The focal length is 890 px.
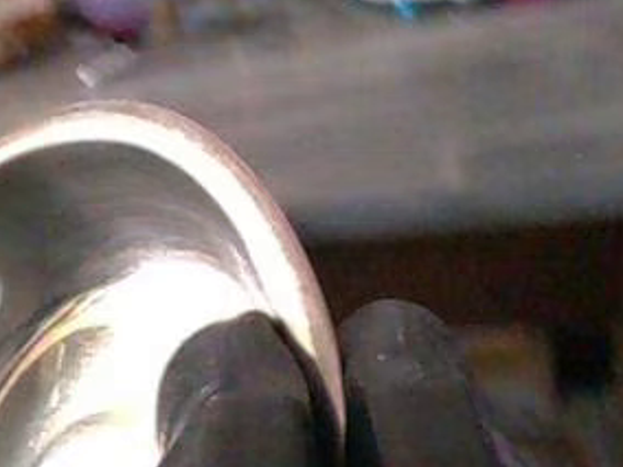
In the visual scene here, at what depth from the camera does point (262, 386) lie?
0.252ft

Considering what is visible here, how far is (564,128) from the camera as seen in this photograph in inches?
18.41

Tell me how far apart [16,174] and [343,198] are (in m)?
0.28

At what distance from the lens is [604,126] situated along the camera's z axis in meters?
0.46

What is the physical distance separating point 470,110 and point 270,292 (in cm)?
43.9

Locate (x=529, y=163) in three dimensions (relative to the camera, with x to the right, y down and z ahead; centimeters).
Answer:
(10.4, -3.3, 43.7)

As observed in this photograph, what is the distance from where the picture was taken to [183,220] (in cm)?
14.1

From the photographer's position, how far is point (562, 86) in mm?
530

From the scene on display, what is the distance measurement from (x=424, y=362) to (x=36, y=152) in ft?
0.29

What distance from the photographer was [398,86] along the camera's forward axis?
58.5 centimetres

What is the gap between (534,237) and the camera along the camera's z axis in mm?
401

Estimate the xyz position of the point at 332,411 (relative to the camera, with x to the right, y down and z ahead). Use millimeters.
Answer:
(2, 17, 84)

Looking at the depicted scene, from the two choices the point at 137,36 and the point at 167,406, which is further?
the point at 137,36

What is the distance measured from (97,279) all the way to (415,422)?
104 mm

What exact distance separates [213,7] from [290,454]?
2.759 ft

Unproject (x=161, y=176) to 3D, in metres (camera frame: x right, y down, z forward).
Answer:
(-0.022, -0.008, 0.131)

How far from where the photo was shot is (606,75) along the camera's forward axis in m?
0.53

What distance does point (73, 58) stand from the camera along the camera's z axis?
83.7 cm
